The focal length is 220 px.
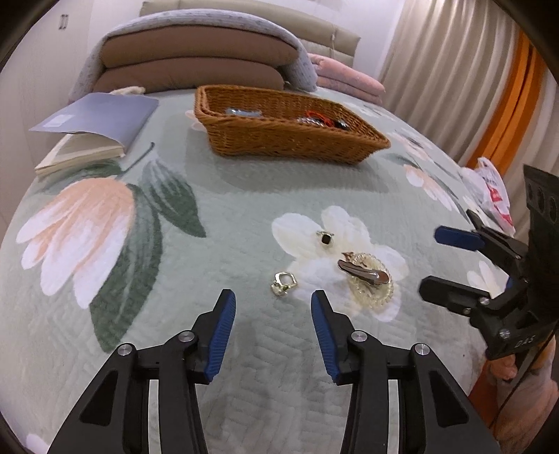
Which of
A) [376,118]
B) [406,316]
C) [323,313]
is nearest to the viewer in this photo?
[323,313]

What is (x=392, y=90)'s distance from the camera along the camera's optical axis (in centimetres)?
163.1

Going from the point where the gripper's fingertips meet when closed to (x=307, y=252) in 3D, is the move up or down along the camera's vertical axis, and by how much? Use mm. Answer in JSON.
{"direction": "up", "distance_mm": 23}

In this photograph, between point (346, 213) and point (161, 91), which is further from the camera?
point (161, 91)

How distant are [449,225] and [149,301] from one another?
448mm

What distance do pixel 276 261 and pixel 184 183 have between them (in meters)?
0.129

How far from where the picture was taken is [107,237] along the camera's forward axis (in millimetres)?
147

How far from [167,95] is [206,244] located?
537 mm

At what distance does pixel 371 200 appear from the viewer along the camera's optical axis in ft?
0.891

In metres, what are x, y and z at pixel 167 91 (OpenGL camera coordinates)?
(-0.318, 0.436, -0.470)

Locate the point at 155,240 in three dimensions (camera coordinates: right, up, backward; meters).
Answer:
(-0.099, -0.001, -0.159)

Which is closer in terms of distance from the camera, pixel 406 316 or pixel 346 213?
pixel 406 316

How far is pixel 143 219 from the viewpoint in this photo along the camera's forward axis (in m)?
0.168

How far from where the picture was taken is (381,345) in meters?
0.068

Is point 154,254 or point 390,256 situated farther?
point 390,256

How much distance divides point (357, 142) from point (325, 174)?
0.221 feet

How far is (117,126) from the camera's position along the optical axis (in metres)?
0.223

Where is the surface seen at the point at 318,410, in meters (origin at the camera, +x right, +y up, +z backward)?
(0.028, -0.110, -0.104)

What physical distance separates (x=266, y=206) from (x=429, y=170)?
0.559m

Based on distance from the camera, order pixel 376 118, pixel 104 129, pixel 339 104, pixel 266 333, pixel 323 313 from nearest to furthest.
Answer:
pixel 323 313 < pixel 266 333 < pixel 104 129 < pixel 339 104 < pixel 376 118

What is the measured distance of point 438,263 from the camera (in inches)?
8.82

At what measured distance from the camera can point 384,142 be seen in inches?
10.90

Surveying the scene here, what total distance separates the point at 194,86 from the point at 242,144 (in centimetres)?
48.2

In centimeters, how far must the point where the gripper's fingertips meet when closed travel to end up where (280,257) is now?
5.0

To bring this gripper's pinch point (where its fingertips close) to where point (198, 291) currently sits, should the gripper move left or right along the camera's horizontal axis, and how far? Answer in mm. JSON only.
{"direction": "left", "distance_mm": 54}

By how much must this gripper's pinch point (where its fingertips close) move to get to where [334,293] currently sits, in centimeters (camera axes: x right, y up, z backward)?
(4.8, -0.9, -3.4)

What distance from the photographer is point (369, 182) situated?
12.10 inches
